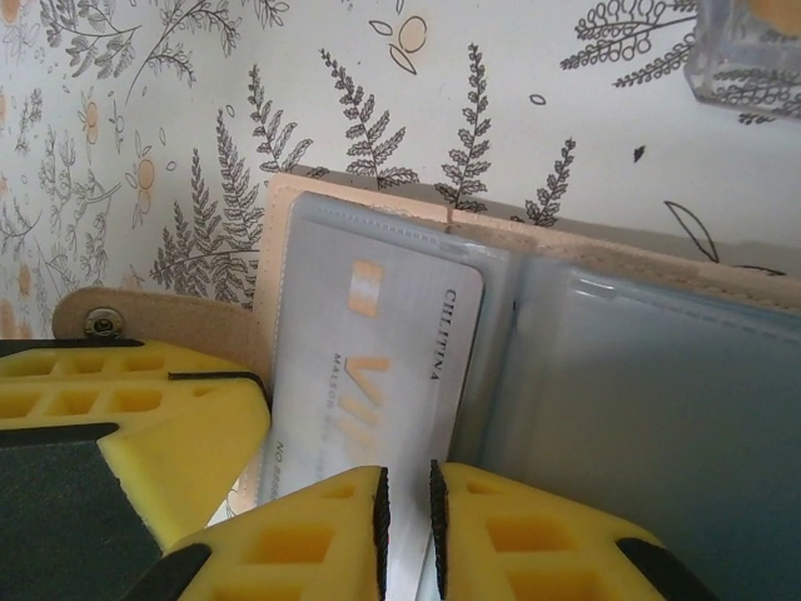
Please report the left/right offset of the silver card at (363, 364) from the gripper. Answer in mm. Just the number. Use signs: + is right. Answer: -10
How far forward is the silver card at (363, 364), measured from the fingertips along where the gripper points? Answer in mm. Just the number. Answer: 20
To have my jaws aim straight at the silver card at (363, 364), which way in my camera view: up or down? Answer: up
